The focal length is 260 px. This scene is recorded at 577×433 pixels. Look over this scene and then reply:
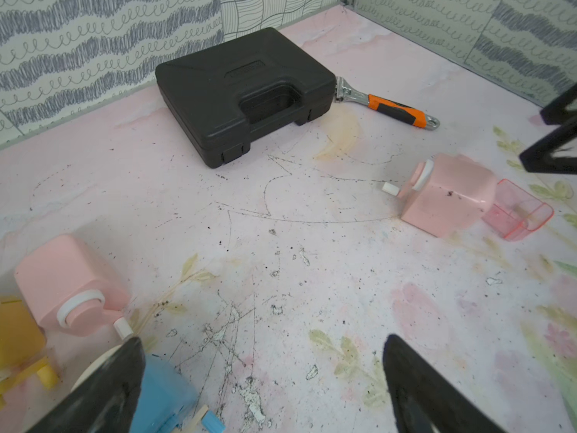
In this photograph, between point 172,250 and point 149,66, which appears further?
point 149,66

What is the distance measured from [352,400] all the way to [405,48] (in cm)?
61.7

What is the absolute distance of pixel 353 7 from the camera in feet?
2.350

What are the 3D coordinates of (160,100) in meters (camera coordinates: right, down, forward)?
(-0.229, -0.194, 0.435)

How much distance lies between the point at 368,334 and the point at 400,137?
292 mm

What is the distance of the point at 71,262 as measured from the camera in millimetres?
212

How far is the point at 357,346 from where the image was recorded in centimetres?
27.8

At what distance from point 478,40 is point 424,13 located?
0.434 ft

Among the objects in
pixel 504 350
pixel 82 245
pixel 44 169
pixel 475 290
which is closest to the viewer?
pixel 82 245

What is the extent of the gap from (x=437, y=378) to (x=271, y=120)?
1.131 feet

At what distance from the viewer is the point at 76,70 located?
1.276 feet

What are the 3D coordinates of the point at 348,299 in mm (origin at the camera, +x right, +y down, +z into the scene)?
(65, 85, 300)

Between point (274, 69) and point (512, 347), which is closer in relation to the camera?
point (512, 347)

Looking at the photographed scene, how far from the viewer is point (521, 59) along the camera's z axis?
21.41 inches

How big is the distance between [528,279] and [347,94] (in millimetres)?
344

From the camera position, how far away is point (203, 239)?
0.318 metres

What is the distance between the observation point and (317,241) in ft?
1.084

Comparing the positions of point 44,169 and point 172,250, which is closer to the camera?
point 172,250

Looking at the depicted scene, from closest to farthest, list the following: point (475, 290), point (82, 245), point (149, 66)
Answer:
1. point (82, 245)
2. point (475, 290)
3. point (149, 66)

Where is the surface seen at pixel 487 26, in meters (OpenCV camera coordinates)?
(0.401, -0.364, 0.553)

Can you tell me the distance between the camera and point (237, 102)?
0.352 m

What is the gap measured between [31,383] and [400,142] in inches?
20.87

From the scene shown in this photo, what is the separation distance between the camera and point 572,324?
0.310 m
